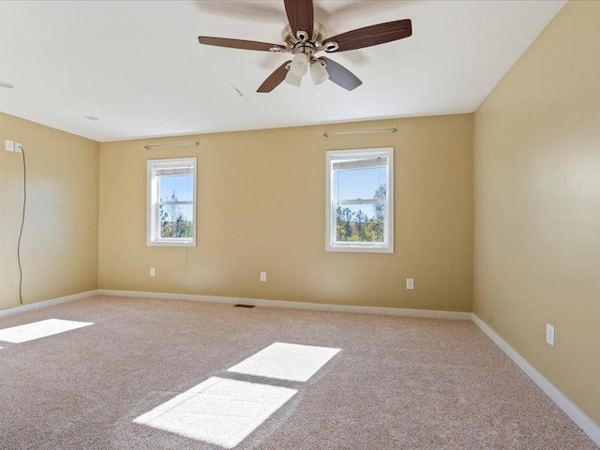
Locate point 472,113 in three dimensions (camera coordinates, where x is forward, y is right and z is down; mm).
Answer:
(3658, 1998, -1283)

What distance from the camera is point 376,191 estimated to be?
4.02m

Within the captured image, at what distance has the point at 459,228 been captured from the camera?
371cm

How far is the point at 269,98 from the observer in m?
3.33

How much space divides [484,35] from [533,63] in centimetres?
44

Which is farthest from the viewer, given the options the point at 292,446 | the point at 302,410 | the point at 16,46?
the point at 16,46

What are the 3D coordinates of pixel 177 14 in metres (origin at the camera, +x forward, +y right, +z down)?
(2.02, -0.78, -1.34)

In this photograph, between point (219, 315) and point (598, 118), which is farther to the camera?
point (219, 315)

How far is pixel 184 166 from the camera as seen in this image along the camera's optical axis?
4.76 meters

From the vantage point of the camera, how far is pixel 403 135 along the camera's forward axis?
3.88 metres

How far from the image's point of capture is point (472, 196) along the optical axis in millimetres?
3670

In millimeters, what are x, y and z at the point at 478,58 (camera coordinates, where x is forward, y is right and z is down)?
(2498, 1409, -1313)

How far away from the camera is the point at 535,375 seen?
2176 millimetres

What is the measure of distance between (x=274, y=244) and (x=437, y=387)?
265 cm

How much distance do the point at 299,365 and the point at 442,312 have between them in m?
2.12

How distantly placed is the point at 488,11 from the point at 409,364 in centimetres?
249

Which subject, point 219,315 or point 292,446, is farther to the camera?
point 219,315

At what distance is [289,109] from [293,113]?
16 centimetres

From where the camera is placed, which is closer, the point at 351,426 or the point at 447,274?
the point at 351,426

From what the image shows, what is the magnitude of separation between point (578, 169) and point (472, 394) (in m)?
1.49

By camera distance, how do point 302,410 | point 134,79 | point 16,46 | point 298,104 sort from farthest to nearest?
point 298,104 > point 134,79 > point 16,46 > point 302,410

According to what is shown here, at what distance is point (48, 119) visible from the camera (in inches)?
156

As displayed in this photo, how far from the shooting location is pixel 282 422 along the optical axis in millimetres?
1723
